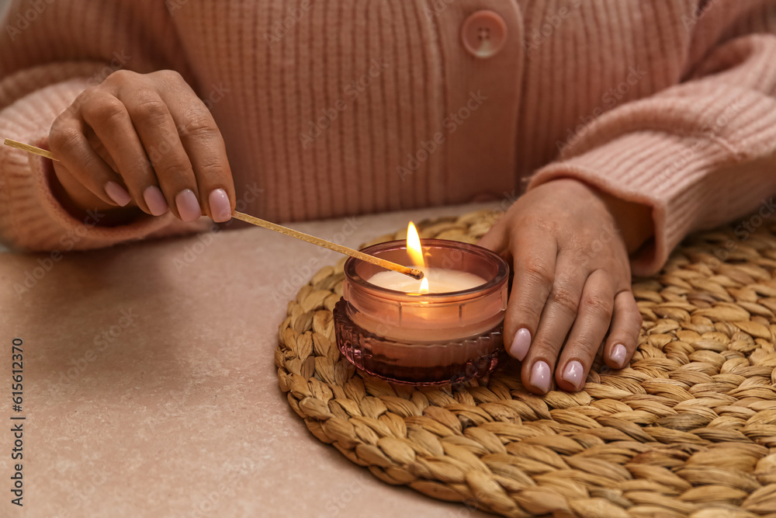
The distance between the lens and the spot at [556, 425] is 18.7 inches.
Going straight from the lit candle seen at [424, 312] to the spot at [14, 126] covers 13.0 inches.
For the spot at [151, 145] versus the spot at [14, 126], the deeper object is the spot at [14, 126].
